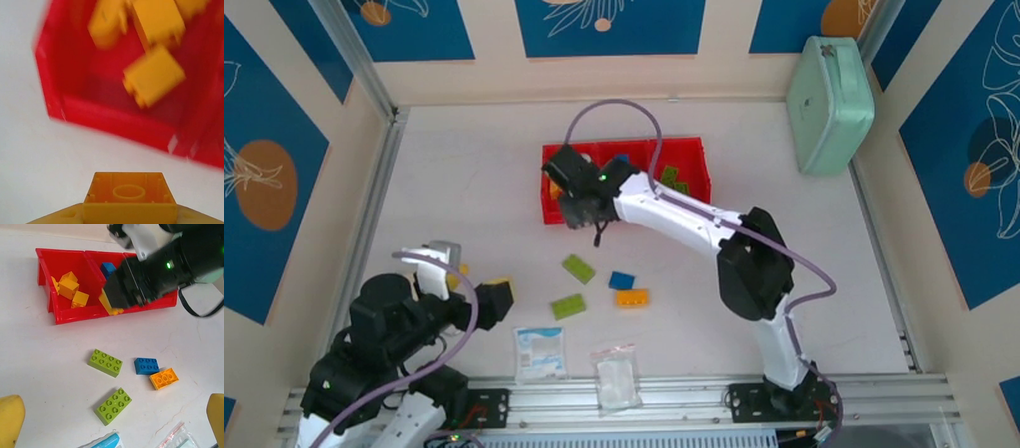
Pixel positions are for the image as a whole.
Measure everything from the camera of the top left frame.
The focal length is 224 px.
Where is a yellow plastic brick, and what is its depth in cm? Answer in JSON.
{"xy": [130, 213], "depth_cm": 6.8}
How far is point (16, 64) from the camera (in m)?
0.222
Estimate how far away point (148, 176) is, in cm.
9.6
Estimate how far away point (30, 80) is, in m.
0.220
